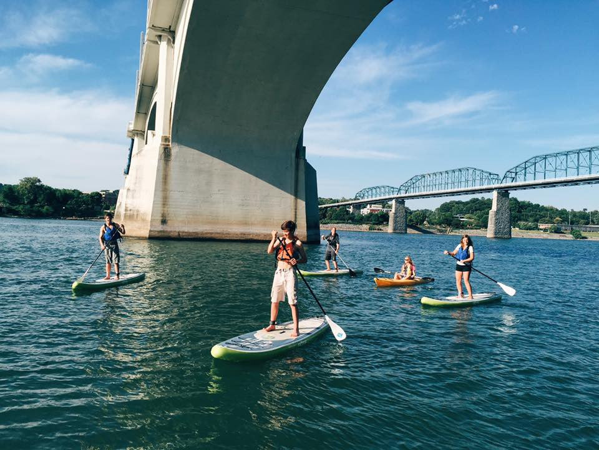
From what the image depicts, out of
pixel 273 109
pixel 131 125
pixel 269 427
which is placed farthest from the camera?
pixel 131 125

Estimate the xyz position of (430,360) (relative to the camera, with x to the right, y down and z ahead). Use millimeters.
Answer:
(2453, 2535, 7953)

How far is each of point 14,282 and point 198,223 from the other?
2102cm

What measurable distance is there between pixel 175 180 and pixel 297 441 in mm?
30858

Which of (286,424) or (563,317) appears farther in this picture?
(563,317)

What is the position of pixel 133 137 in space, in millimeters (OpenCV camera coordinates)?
(-28204, -14925, 72500)

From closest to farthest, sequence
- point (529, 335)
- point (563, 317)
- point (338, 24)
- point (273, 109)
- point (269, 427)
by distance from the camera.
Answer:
1. point (269, 427)
2. point (529, 335)
3. point (563, 317)
4. point (338, 24)
5. point (273, 109)

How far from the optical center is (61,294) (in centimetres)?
1234

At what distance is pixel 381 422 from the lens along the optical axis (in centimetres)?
554

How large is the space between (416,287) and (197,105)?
2335 cm

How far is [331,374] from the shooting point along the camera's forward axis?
23.2ft

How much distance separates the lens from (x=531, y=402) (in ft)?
20.9

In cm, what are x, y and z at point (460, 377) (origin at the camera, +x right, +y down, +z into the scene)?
(273, 258, 722)

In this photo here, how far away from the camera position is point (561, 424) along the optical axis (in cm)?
571

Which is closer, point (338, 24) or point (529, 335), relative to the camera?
point (529, 335)

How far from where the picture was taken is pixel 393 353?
827cm

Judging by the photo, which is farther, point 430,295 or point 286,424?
point 430,295

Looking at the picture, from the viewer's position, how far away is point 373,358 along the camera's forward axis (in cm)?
793

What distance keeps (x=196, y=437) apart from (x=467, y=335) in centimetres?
721

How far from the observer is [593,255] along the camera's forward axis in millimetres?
52969

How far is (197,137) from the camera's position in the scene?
113 feet

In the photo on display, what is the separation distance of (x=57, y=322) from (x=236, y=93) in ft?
86.9

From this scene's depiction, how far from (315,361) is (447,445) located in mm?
3061
